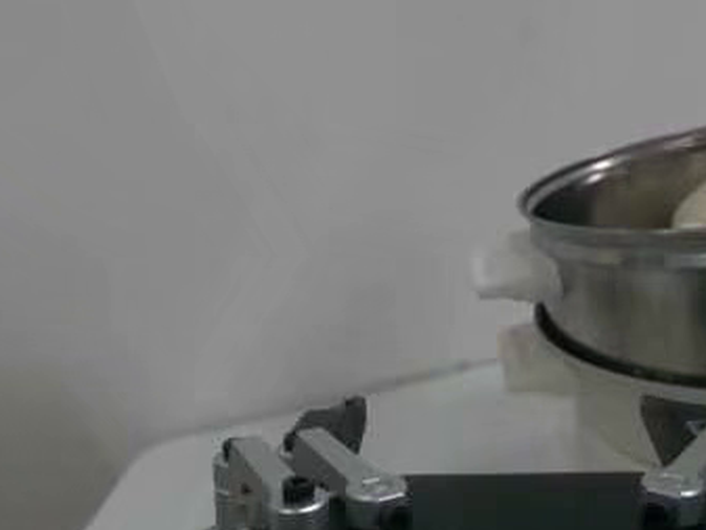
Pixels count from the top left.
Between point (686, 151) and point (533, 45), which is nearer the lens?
Point (686, 151).
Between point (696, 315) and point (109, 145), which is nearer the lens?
Point (696, 315).
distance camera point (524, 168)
671 mm.
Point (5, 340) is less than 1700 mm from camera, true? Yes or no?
Yes.
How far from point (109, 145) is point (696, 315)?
585 mm.
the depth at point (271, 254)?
716 mm.
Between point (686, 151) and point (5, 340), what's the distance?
678 mm.
